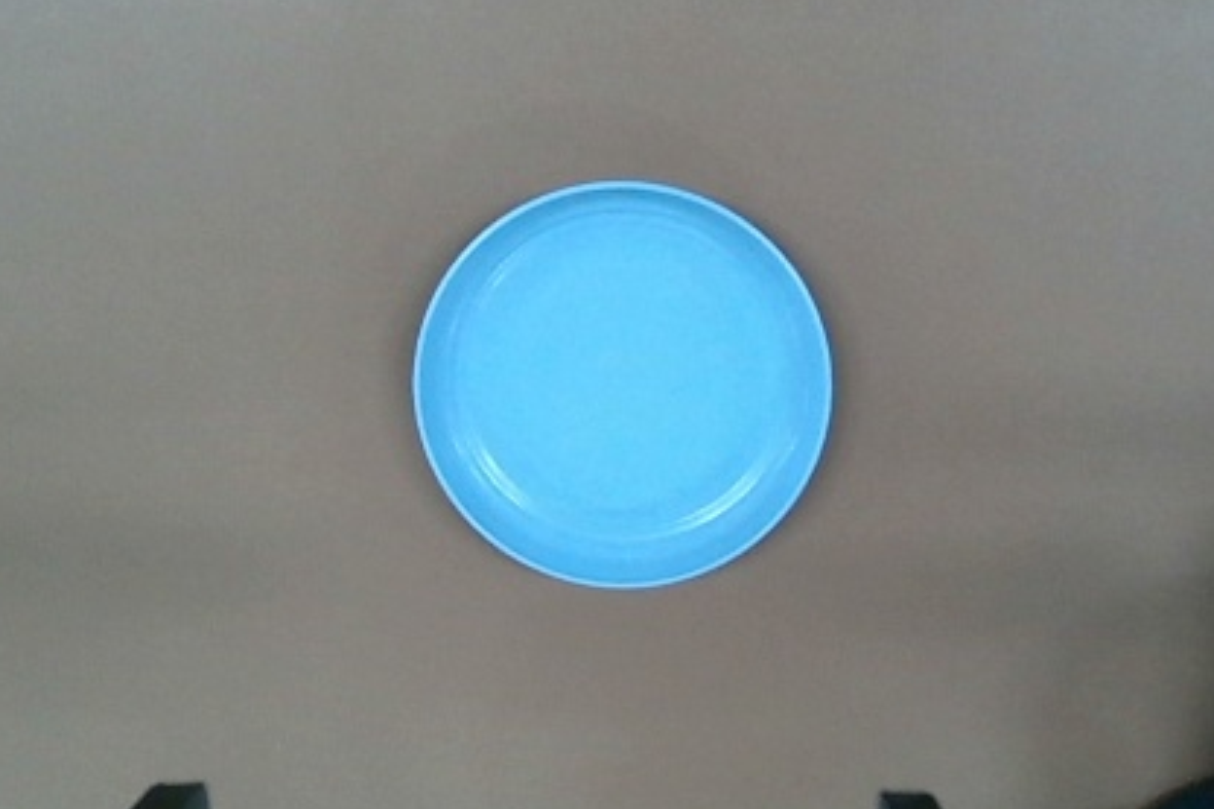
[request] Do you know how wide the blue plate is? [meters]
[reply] I'd say 0.202 m.
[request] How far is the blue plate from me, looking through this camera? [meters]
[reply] 0.554 m, roughly.
